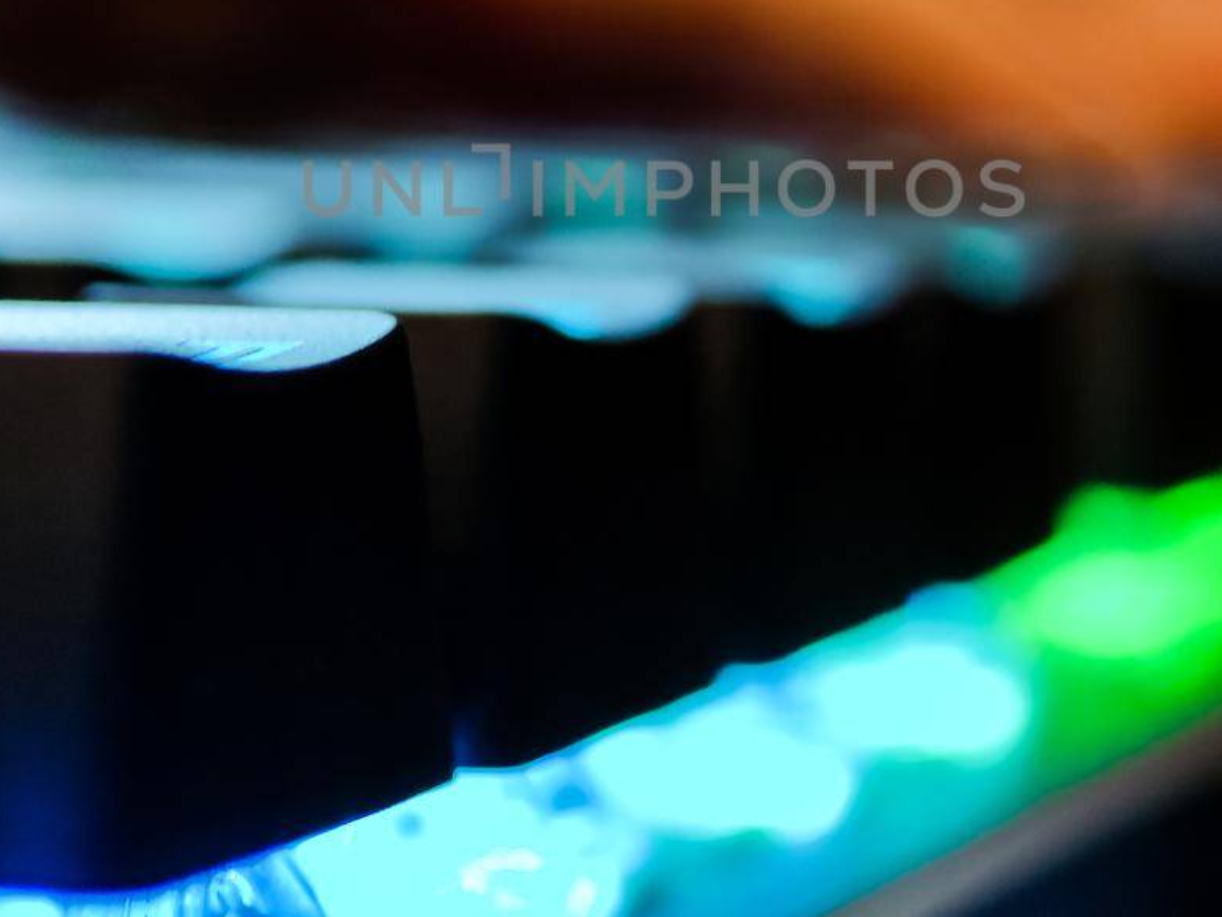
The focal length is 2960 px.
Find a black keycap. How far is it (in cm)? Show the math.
Position in the image: (188, 582)
Opposite edges: (148, 306), (227, 858)
Apparent span = sqrt((227 - 148)^2 + (858 - 306)^2) = 558 px
Actual span: about 1.1 cm
Distance = focal length * actual span / apparent span = 2960 * 1.1 / 558 = 5.8 cm
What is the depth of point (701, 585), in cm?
6.8
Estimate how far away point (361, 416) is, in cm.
6.1
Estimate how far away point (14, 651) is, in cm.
5.8
